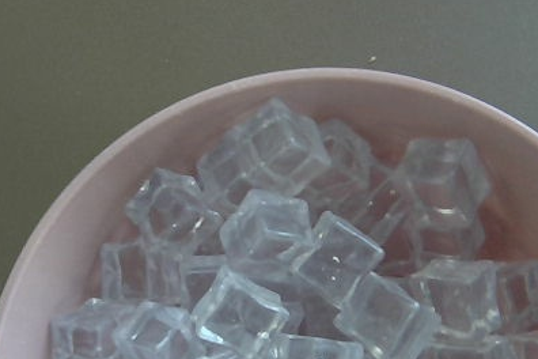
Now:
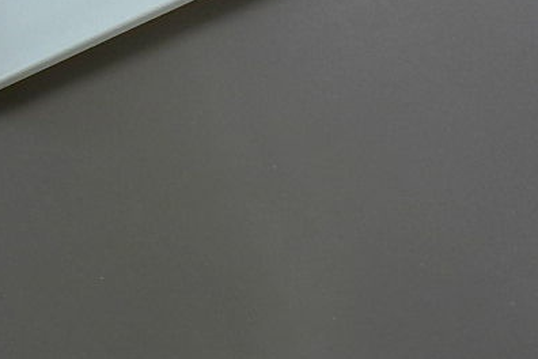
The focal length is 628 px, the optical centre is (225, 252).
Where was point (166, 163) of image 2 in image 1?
out of view
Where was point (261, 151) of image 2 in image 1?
out of view
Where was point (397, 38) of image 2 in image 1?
out of view
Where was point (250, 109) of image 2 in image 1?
out of view
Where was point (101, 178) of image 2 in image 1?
out of view
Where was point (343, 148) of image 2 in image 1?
out of view
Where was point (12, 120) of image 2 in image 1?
out of view
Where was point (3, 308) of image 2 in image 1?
out of view
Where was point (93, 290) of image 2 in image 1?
out of view
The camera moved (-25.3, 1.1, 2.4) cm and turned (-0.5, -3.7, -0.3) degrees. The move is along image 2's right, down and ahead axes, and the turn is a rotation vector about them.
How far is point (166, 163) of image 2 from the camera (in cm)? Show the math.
Same point in image 1: out of view, so can't triangulate
Depth by eye ≈ 30.5 cm
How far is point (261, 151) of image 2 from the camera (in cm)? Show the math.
Same point in image 1: out of view, so can't triangulate
Depth by eye ≈ 29.9 cm
